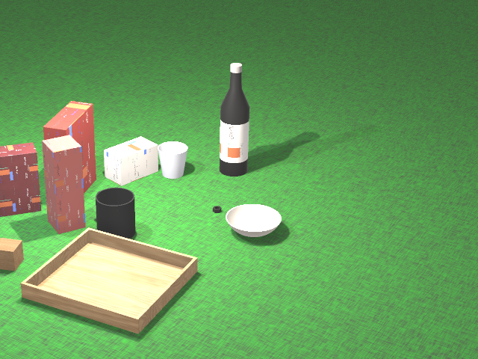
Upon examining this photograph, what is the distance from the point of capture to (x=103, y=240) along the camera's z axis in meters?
2.260

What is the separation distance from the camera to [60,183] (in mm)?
2255

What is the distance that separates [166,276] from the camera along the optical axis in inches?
84.99

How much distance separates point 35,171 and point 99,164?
311mm

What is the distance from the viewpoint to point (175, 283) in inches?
82.19

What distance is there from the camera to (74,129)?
2.369 metres

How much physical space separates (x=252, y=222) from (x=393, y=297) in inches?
16.81

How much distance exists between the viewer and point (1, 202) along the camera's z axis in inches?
92.86

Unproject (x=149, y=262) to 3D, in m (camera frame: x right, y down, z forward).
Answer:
(-0.201, 0.188, 2.206)

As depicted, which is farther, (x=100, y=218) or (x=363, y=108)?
(x=363, y=108)

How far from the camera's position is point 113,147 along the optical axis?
8.376 ft

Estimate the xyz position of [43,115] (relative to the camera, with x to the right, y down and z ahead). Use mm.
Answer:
(-583, -191, 2918)

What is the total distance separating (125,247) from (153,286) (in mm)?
156

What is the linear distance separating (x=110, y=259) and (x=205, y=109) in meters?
0.890

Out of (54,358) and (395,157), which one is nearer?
(54,358)

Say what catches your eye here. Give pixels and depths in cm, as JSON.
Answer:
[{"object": "cup", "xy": [172, 158], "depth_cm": 254.1}, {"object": "cube", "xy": [10, 253], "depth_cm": 214.7}]

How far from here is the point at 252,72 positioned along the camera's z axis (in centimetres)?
327.4

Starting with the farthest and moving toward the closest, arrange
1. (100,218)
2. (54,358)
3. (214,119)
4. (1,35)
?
(1,35)
(214,119)
(100,218)
(54,358)
